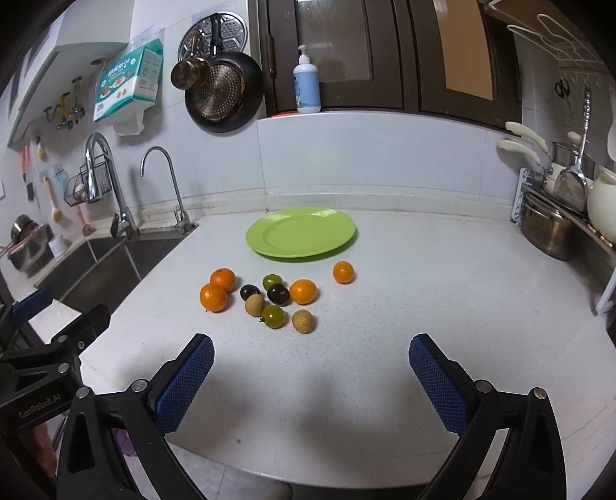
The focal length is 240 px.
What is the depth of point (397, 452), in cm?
14.7
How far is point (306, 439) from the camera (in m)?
0.168
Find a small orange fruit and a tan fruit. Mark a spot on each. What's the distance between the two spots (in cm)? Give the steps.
Small orange fruit: pixel (302, 290), depth ≈ 30.5 cm
Tan fruit: pixel (302, 320), depth ≈ 26.6 cm
Difference in the image plane ≈ 2.9 cm
Depth difference = 30.5 − 26.6 = 3.9 cm
Straight-line distance = √(difference in the image plane² + depth difference²) = √(2.9² + 3.9²) = 4.9 cm
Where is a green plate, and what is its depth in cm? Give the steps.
Pixel: (302, 231)
Edge pixels: (245, 237), (355, 226)
Size in the image = √((355 − 245)² + (237 − 226)²) = 111 px
Physical size ≈ 21.9 cm
Depth = focal length × physical size / size in the image = 240 × 21.9 / 111 = 47.4 cm
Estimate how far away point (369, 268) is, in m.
0.376
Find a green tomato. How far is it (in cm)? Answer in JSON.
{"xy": [272, 316], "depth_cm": 27.5}
